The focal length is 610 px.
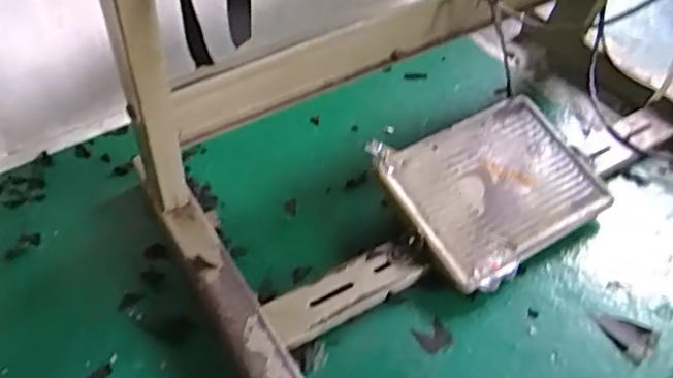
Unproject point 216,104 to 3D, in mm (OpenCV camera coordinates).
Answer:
(-151, -106, 762)

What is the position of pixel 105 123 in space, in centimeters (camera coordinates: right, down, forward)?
(-37.0, -10.5, 97.1)

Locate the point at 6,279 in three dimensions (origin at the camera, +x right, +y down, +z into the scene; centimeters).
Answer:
(-43.6, 11.9, 79.9)

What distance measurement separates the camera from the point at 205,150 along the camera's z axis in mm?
968

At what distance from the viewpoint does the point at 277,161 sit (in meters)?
0.960

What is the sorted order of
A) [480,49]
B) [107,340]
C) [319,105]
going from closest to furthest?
[107,340]
[319,105]
[480,49]

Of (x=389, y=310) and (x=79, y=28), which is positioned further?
(x=79, y=28)

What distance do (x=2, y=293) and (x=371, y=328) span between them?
0.478m

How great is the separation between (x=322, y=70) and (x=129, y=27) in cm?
32.0

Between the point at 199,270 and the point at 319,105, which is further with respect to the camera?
the point at 319,105

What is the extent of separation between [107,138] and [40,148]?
0.331 feet

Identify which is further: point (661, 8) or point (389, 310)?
point (661, 8)

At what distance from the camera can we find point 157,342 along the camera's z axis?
726mm

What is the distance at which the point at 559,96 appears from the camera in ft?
3.482

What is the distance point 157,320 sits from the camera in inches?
29.78

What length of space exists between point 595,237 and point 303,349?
43.9 centimetres

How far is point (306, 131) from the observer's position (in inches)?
39.79

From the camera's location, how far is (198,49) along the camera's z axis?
535mm

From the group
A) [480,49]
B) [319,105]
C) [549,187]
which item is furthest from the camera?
[480,49]

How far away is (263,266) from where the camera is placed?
2.642 ft

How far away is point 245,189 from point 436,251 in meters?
0.315

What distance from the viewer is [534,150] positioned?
0.876 m

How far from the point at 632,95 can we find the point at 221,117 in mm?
714
